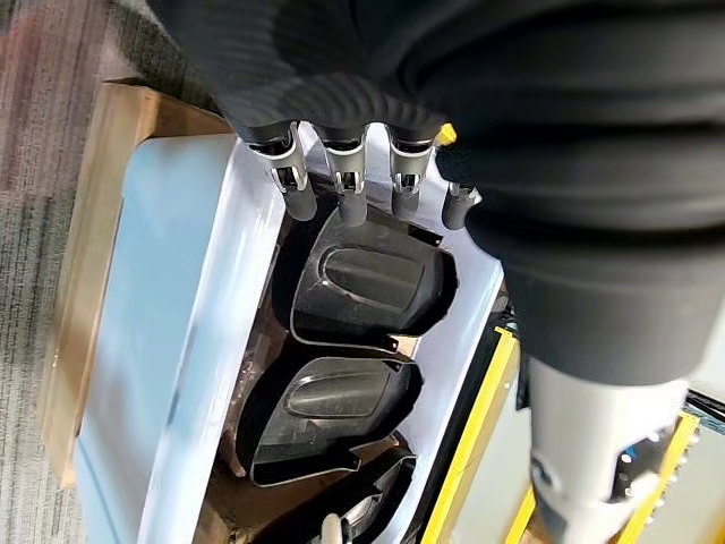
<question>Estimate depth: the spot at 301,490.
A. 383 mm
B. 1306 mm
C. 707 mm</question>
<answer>A.</answer>
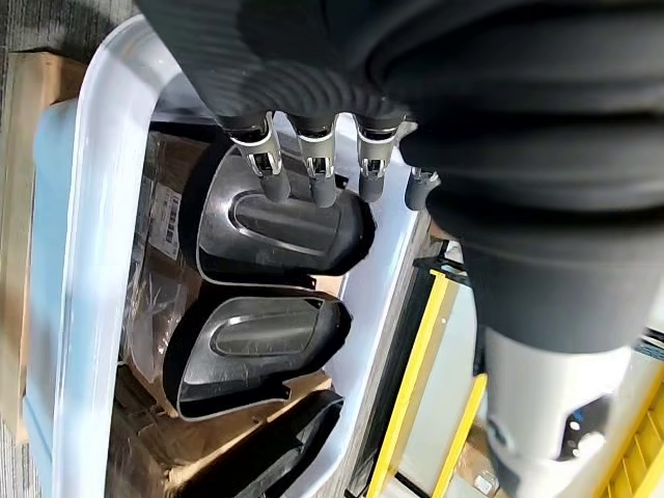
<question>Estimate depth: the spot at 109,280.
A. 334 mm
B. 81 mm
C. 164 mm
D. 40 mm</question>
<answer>C.</answer>
